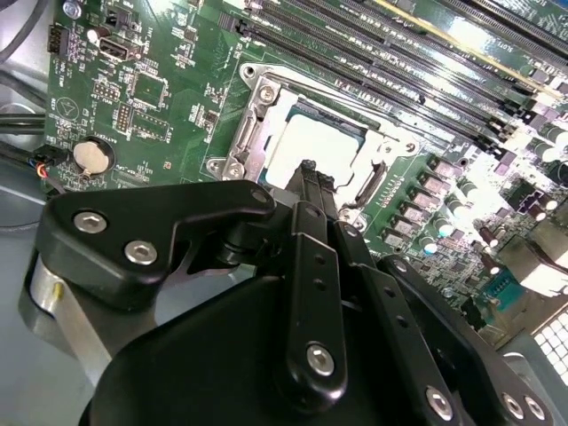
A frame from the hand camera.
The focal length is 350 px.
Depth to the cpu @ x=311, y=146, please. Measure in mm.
186 millimeters
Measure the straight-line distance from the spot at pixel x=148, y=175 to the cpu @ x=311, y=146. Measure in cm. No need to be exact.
10 centimeters
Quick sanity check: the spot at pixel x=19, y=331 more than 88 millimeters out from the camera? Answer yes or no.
yes
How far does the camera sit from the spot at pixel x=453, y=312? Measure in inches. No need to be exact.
4 inches
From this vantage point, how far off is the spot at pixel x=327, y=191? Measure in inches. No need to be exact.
6 inches
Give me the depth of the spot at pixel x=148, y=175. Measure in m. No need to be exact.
0.21 meters
